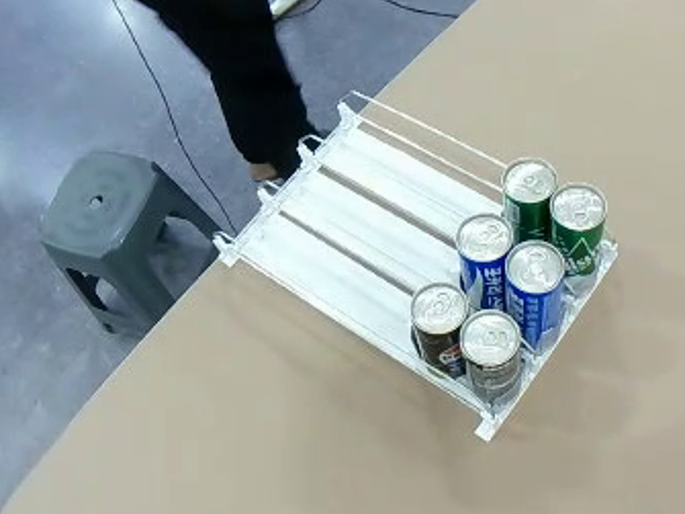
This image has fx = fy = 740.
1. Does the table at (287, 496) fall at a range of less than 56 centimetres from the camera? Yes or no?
No
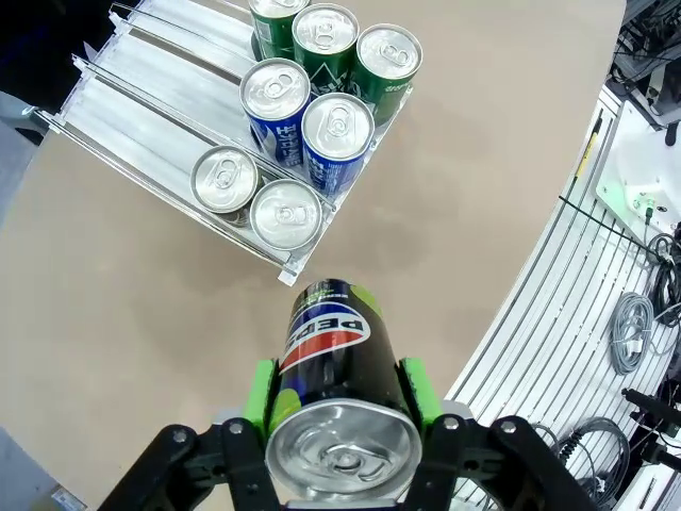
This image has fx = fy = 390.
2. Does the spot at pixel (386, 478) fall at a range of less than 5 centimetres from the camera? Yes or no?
No
